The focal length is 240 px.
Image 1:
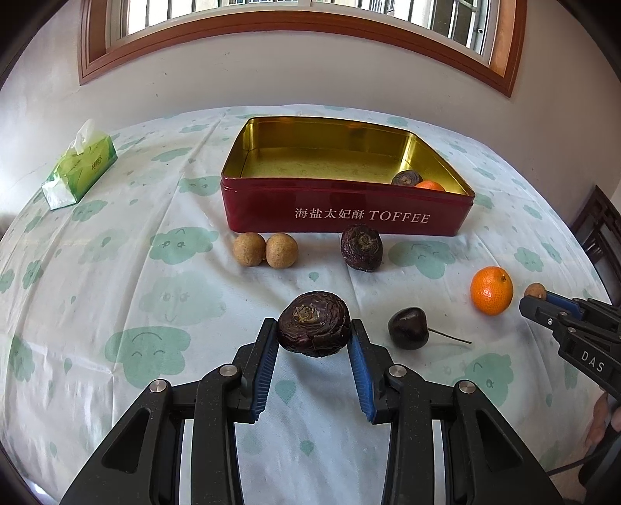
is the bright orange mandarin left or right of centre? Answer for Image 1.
right

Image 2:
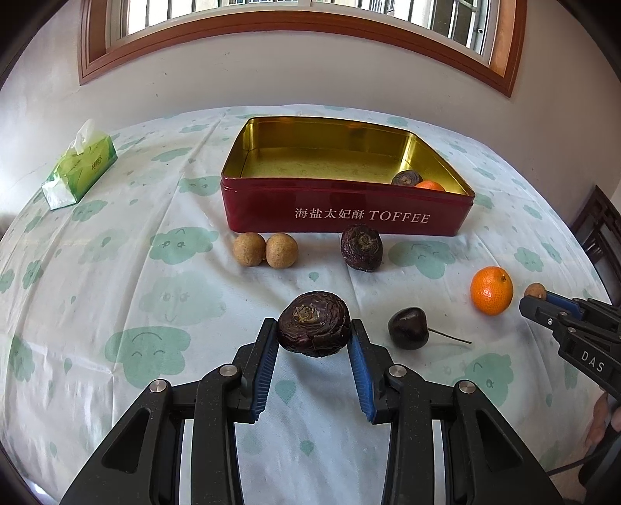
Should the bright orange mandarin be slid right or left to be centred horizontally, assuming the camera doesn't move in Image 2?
left

